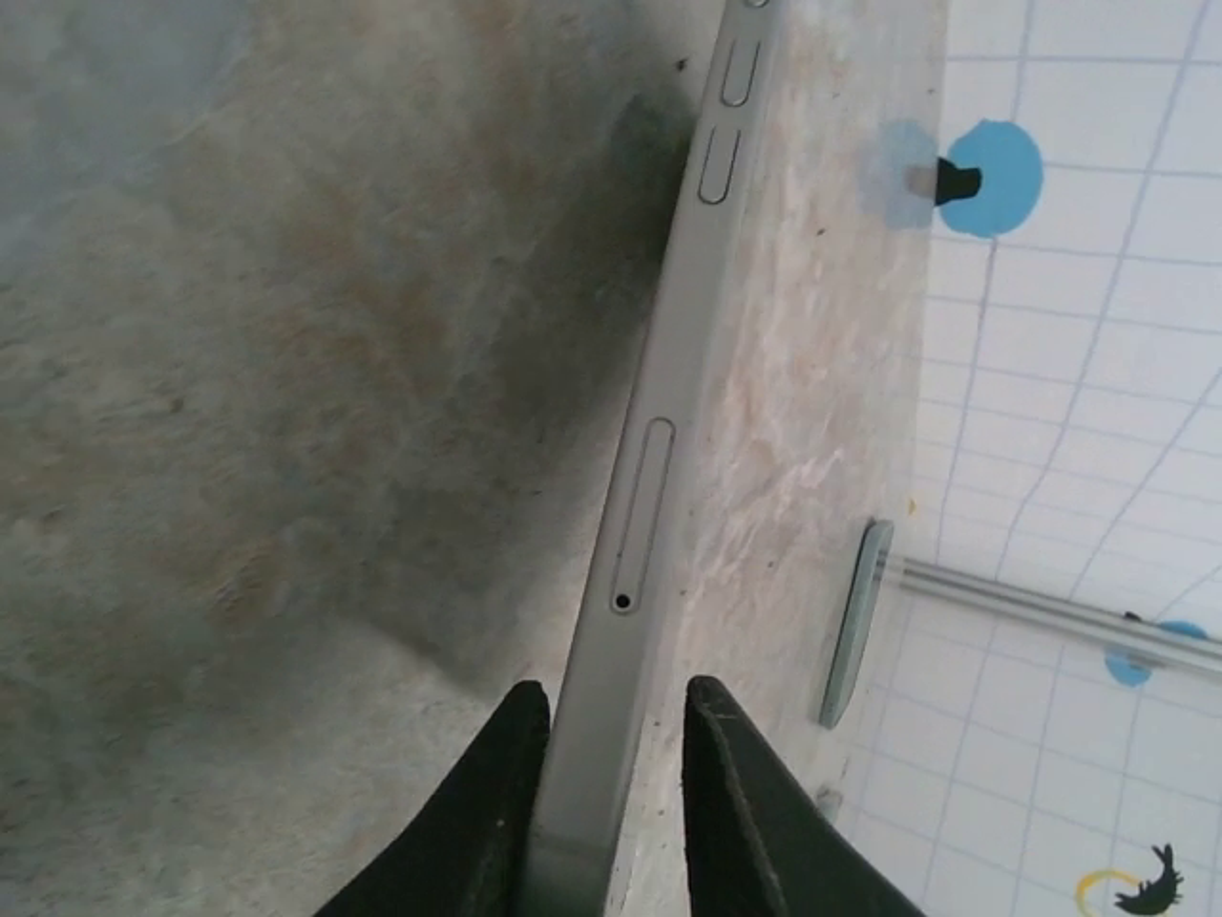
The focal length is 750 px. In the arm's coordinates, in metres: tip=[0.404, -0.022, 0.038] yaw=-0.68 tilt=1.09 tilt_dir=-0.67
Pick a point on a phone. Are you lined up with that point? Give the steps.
Phone: pixel (663, 480)
Where the gripper would land if it went straight down: (430, 645)
Offset right in the image ≈ 0.008 m
Offset up in the image ≈ 0.032 m
Image right, in the arm's axes = (cos(yaw), sin(yaw)) = (cos(-0.68), sin(-0.68)) = (0.778, -0.629)
Image up, in the arm's axes = (-sin(yaw), cos(yaw)) = (0.629, 0.778)
Move = offset right × image right + offset up × image up = 0.008 × (0.778, -0.629) + 0.032 × (0.629, 0.778) = (0.026, 0.020) m
New position = tip + move = (0.404, -0.022) + (0.026, 0.020) = (0.430, -0.002) m
Length of the move = √(0.026² + 0.020²) = 0.033 m
Lined up (within 0.02 m)? 0.033 ≥ 0.02, so no
